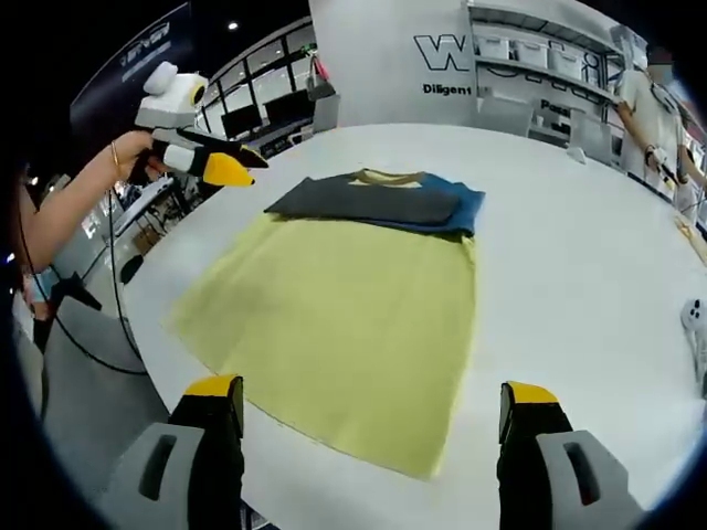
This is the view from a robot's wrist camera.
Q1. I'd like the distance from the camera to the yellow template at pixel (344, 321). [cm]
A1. 20.8

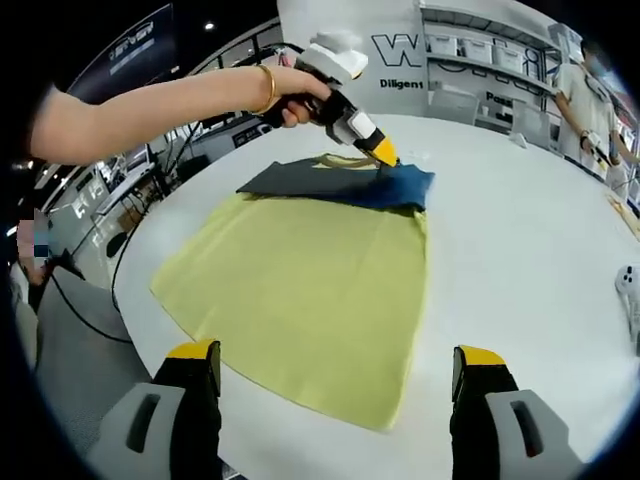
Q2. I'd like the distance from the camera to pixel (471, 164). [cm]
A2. 37.2

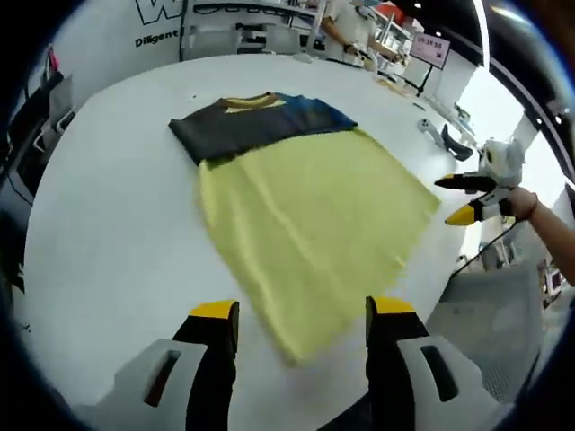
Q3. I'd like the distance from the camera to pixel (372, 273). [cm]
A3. 19.1

